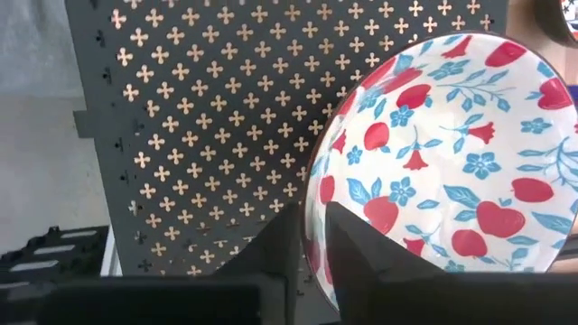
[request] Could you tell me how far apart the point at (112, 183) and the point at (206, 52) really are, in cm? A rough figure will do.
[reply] 8 cm.
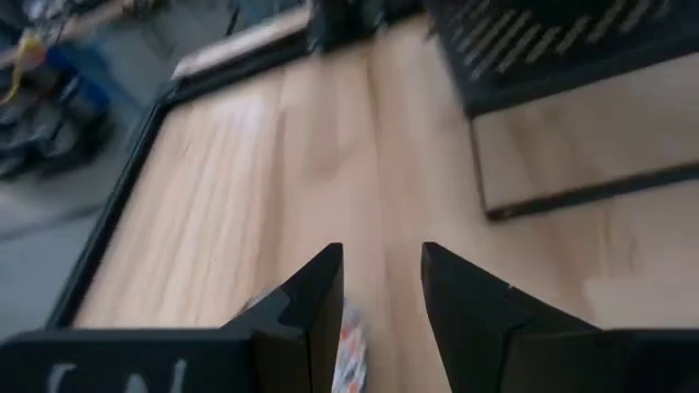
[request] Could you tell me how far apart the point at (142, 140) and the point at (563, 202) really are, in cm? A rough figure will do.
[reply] 62 cm.
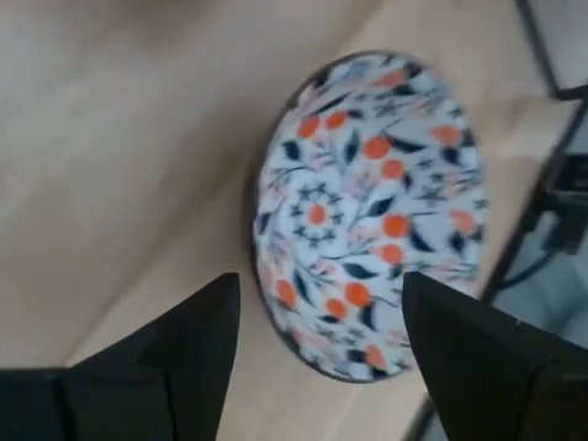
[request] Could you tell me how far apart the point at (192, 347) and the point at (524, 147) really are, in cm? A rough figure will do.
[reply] 32 cm.
